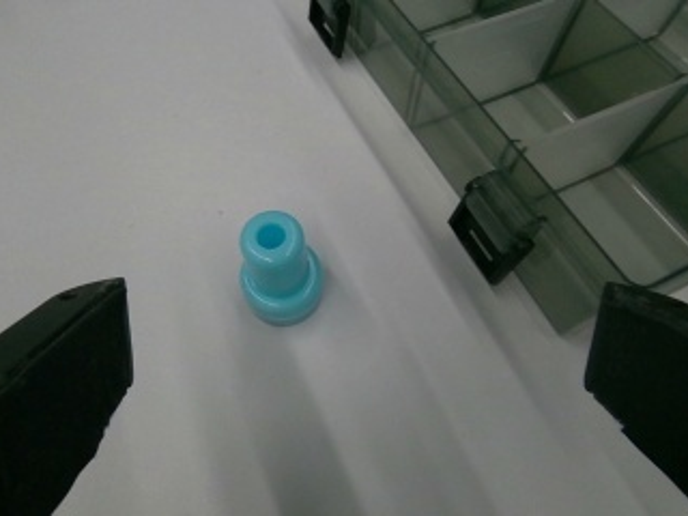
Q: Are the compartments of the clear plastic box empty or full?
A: The compartments that can be seen are empty.
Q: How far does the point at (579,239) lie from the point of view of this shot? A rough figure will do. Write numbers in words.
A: Twelve centimetres.
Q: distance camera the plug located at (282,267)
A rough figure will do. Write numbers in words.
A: Twelve centimetres.
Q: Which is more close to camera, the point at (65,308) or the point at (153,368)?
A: The point at (65,308).
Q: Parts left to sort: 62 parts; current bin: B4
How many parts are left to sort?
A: 62 parts
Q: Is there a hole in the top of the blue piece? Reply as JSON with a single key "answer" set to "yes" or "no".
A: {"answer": "yes"}
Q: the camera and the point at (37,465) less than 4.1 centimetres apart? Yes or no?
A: No.
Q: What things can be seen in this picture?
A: A small light blue plastic piece, part of a clear divided box with black latches, a white surface, and two black gripper fingers.
